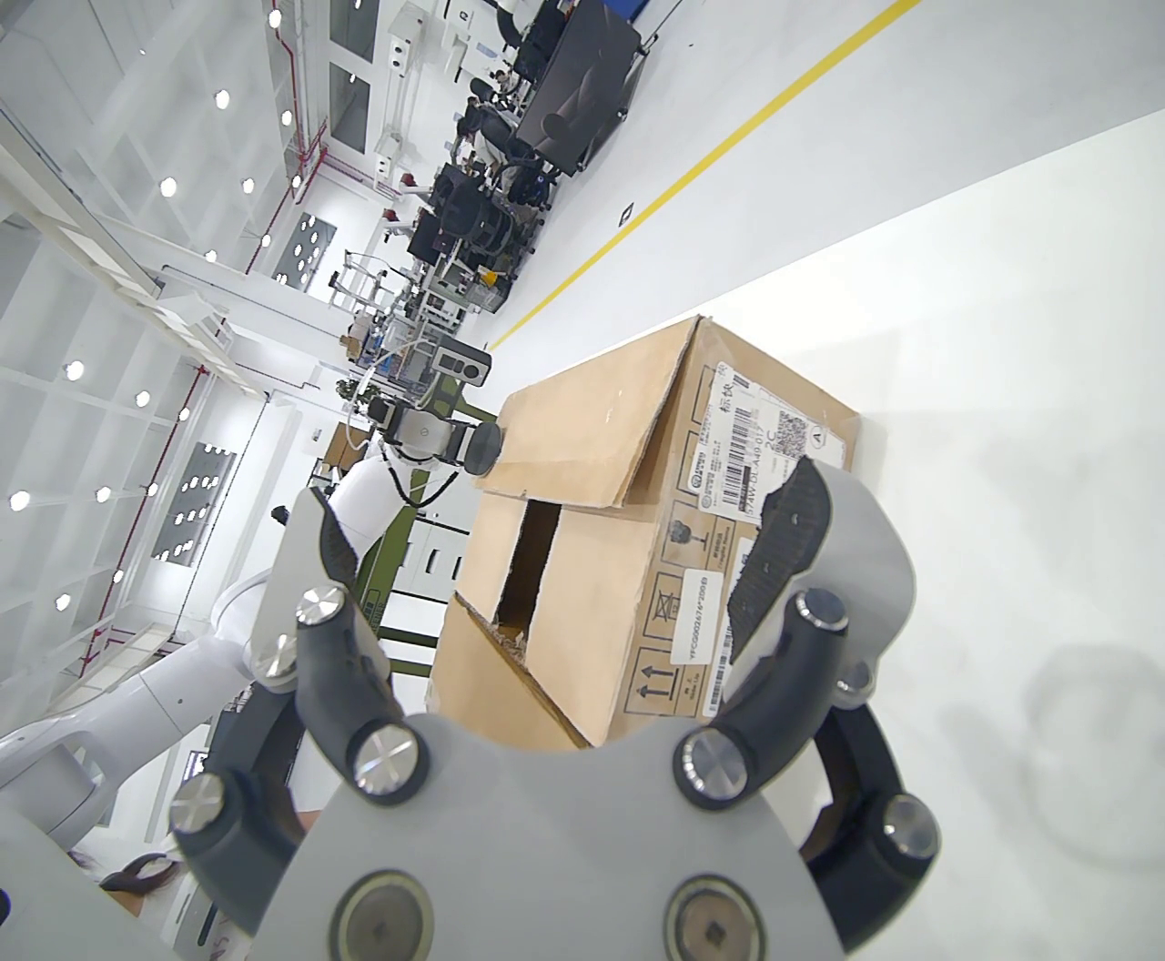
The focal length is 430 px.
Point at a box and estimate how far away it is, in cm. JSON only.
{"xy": [612, 535], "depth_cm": 24.1}
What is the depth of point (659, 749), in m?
0.06
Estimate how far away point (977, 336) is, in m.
0.25
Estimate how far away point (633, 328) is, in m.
1.94
